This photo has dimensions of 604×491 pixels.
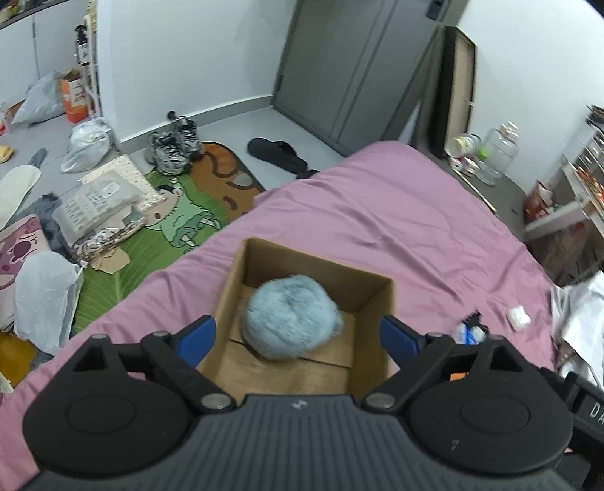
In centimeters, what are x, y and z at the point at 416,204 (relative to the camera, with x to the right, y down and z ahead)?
(22.4, -9.0, 49.5)

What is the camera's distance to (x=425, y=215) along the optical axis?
0.484 meters

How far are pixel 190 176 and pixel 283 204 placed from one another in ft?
2.476

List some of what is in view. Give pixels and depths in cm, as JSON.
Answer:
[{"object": "fluffy ball", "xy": [291, 315], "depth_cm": 24.9}, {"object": "box", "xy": [372, 329], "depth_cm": 27.4}]

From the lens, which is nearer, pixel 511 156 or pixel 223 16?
pixel 511 156

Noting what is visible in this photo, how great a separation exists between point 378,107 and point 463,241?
2.943 feet

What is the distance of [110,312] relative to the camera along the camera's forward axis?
267 millimetres

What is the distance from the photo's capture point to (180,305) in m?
0.288

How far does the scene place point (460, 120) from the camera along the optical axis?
79.8cm

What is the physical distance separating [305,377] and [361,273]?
127 mm

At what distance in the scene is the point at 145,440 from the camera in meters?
0.042

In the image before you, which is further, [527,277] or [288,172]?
[288,172]

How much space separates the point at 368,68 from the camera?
1.030m

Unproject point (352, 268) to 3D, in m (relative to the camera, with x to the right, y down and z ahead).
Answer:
(0.051, 0.016, 0.268)

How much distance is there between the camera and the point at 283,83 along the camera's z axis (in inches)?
54.25

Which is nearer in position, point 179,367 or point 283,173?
point 179,367

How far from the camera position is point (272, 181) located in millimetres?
1111

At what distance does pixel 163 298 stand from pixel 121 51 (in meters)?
1.014
